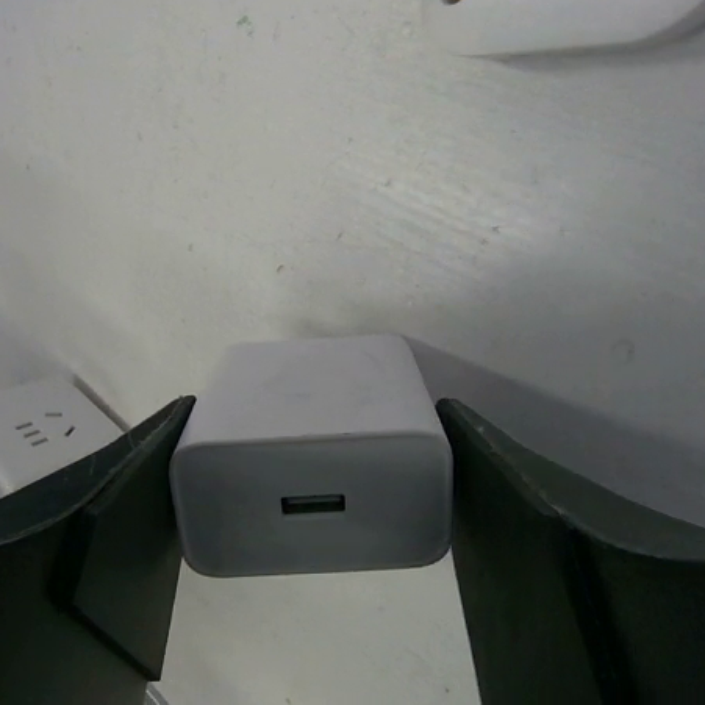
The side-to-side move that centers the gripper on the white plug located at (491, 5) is three centimetres right.
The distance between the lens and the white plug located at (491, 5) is eleven centimetres.
